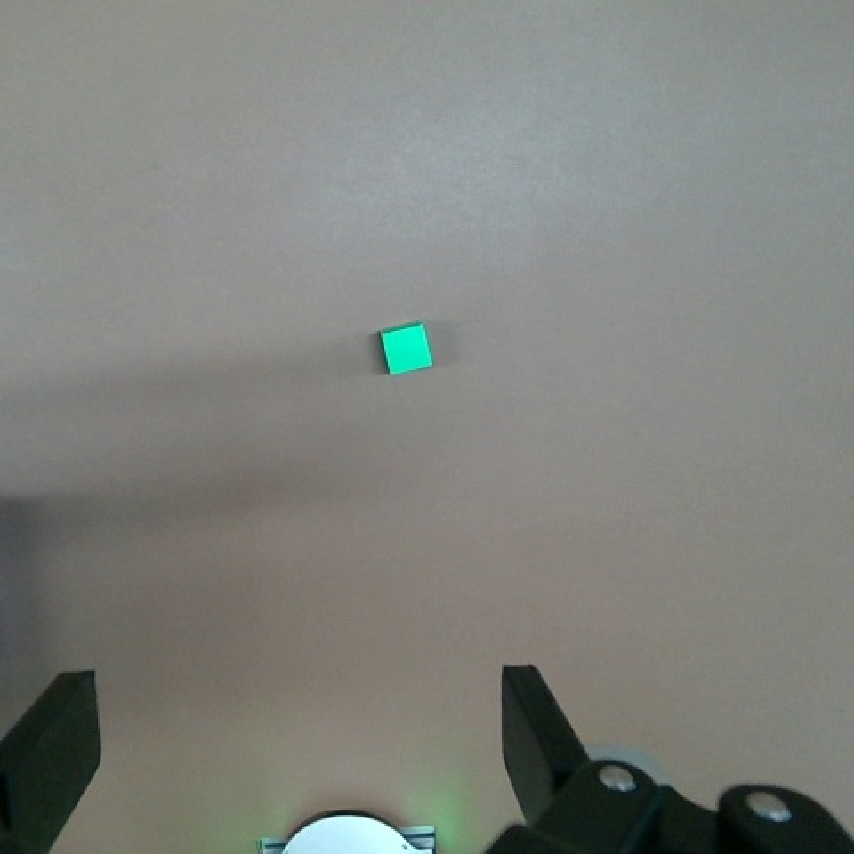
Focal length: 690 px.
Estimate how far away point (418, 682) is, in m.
0.670
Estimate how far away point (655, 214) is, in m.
0.555
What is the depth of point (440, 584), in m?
0.643
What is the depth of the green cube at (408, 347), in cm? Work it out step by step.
Actual span ≈ 3.6 cm
Edges: (384, 353), (427, 343)
Span in pixels = √((427 - 384)² + (353 - 343)²) = 44 px
Depth = focal length × actual span / span in pixels = 690 × 3.6 / 44 = 56.5 cm
